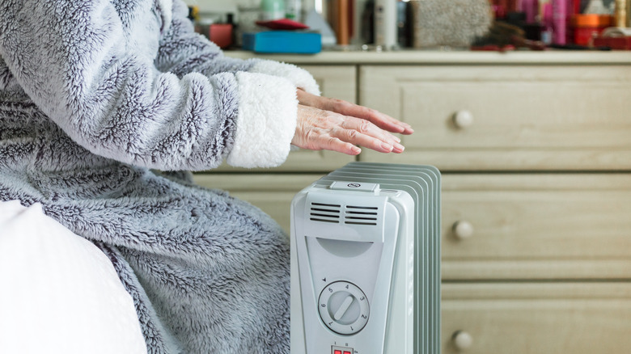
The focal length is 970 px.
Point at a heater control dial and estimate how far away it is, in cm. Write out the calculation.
Pixel: (343, 308)
Edges: (328, 284), (359, 330)
Size in the image = √((359 − 328)² + (330 − 284)²) = 55 px
Physical size ≈ 7.6 cm
Distance = focal length × physical size ÷ size in the image = 970 × 7.6 ÷ 55 = 134.0 cm
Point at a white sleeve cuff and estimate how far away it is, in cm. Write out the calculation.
Pixel: (264, 120)
Edges: (256, 166), (269, 75)
Size in the image = √((269 − 256)² + (166 − 75)²) = 92 px
Physical size ≈ 12.9 cm
Distance = focal length × physical size ÷ size in the image = 970 × 12.9 ÷ 92 = 136.0 cm
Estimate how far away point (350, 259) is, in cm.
131.3
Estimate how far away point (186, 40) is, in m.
1.720
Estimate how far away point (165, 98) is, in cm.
135.3
